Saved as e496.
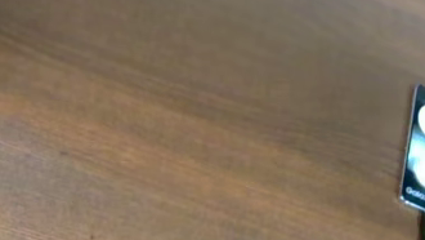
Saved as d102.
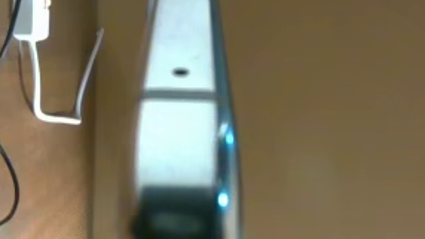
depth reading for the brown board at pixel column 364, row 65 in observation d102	90.5 cm
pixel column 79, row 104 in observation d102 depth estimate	81.4 cm
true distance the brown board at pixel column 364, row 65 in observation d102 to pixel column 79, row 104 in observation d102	52.3 cm
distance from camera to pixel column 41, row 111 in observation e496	41.6 cm
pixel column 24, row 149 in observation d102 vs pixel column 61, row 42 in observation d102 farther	pixel column 61, row 42 in observation d102
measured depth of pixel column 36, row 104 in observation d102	59.9 cm
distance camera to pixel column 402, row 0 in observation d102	88.9 cm
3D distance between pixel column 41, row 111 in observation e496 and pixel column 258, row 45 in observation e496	26.4 cm
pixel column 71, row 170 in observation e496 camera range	39.4 cm
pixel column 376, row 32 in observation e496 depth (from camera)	58.0 cm
